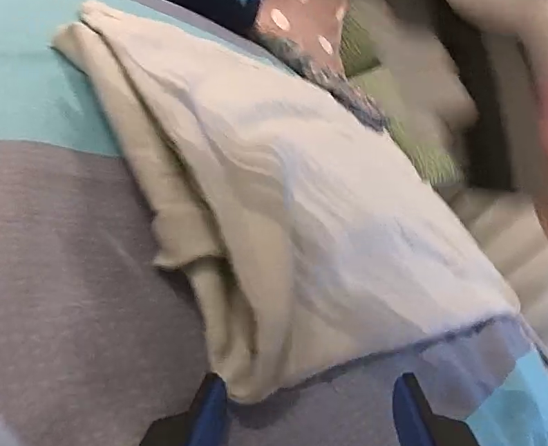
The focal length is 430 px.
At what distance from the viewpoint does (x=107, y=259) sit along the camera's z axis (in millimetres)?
148

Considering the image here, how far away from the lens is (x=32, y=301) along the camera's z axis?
0.384 ft

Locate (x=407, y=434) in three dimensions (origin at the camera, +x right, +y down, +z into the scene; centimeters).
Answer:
(3.4, 5.4, 9.6)

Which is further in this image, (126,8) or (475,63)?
(126,8)

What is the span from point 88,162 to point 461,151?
0.164m

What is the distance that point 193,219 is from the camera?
0.164 metres

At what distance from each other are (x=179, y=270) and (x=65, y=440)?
83 mm

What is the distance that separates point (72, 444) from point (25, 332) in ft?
0.118

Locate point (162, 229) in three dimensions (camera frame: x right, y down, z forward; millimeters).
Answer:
(-44, 2, 163)

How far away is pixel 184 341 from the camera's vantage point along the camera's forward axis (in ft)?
0.477

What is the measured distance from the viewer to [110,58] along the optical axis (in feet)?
0.686

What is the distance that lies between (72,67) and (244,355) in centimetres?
18.9

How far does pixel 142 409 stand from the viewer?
11.7 centimetres

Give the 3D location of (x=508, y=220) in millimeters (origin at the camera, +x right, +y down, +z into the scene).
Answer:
(827, -25, 1344)

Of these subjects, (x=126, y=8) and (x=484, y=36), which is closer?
(x=484, y=36)

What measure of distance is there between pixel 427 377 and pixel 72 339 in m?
0.206

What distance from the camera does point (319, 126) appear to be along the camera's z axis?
375mm

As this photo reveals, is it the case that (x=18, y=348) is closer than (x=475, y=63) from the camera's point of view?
Yes

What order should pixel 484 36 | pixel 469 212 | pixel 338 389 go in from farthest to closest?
1. pixel 469 212
2. pixel 338 389
3. pixel 484 36

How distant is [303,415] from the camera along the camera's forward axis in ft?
0.516

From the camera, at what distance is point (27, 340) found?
108 millimetres

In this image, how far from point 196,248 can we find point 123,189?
0.157 feet

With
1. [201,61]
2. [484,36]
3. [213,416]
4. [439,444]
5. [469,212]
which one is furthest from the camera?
[469,212]
